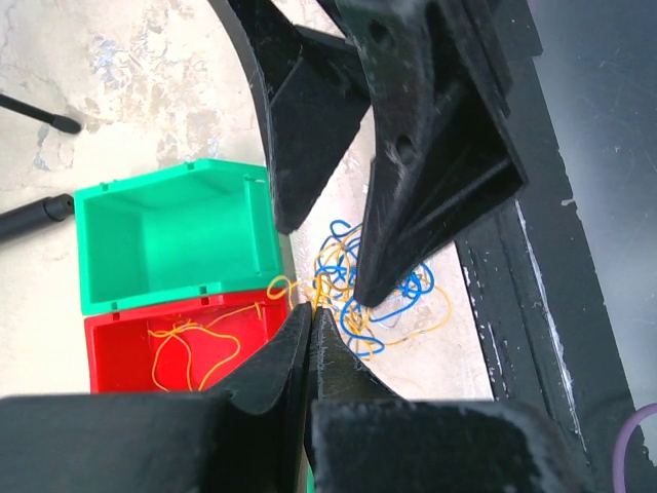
Prompt: i need the depth for point (282, 62)
(in centimeters) No need to be exact.
Response: ~16 centimetres

Prompt: hey which is further back, point (86, 142) or point (259, 220)
Response: point (86, 142)

Prompt: Which is closer to where the photo was taken from, point (156, 366) or point (630, 320)?
Response: point (630, 320)

Prompt: Work out how far point (602, 71) is from the camera's viewpoint. (in centimeters) No need to be exact.
Response: ~37 centimetres

Prompt: Please tell me the depth of point (229, 149) as seen from the camera. (in centimeters) No need to be exact.
Response: ~44 centimetres

Prompt: Between point (282, 62) and point (229, 149), what's the distance, in centimeters? No need to be exact.
Response: ~30 centimetres

Prompt: I'm wondering how far point (86, 142) is from point (259, 220). (in centimeters) No need to be exact.
Response: ~26 centimetres

Prompt: What distance separates point (156, 366) from point (602, 71), in centimeters? No need to be exact.
Response: ~53 centimetres

